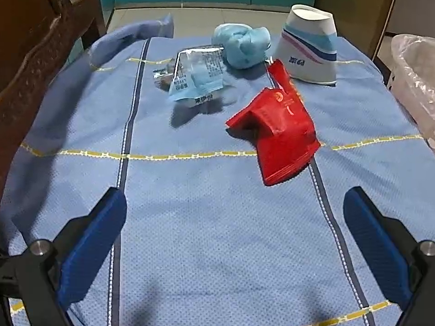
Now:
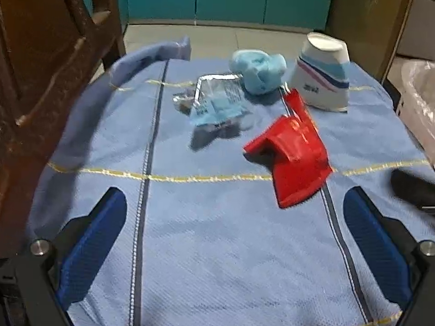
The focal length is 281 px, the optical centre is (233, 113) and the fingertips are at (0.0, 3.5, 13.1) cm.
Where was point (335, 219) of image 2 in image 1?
[325, 197]
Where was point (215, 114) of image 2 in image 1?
[196, 89]
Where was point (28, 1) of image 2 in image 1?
out of view
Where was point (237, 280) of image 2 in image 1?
[221, 264]
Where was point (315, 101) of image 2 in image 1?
[302, 74]
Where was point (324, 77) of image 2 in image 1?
[310, 49]
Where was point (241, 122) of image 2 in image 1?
[223, 97]
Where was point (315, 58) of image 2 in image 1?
[300, 29]
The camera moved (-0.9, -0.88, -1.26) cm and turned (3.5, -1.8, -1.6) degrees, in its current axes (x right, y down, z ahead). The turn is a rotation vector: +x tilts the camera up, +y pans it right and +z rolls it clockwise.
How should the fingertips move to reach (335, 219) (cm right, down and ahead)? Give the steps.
In image 1: (325, 197)
Lens distortion: too large to triangulate
Depth by eye ~ 22.1 cm
Right of the camera ~ 8.9 cm
Down from the camera ~ 9.3 cm
From the fingertips = (right, down, depth) - fingertips = (8.9, 9.3, 22.1) - (0.0, 3.5, 13.1) = (8.9, 5.8, 9.0) cm
Between the fingers? no
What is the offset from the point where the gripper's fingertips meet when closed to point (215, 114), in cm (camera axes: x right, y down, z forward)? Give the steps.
In image 1: (196, 89)
Lens distortion: small
Corrected for the turn = (196, 89) rotated by (-3.5, 1.8, 1.6) degrees = (205, 105)
Parallax in x = 205 - 215 = -10 px
Pixels from centre = 205 - 233 = -28 px
Depth = (focal length * move right - pixels from centre * move ahead) / parallax = (281 * (-0.9) - (-28) * (-1.26)) / (-10) = (-252.9 - 35.28) / (-10) = -288.18 / (-10) = 28.8 cm
Right of the camera = (x - centre x) * depth / focal length = (215 - 233) * 28.8 / 281 = -1.8 cm
Down from the camera = (y - centre y) * depth / focal length = (114 - 113) * 28.8 / 281 = 0.1 cm
From the fingertips = (right, down, depth) - fingertips = (-1.8, 0.1, 28.8) - (0.0, 3.5, 13.1) = (-1.8, -3.4, 15.7) cm
Between the fingers? no
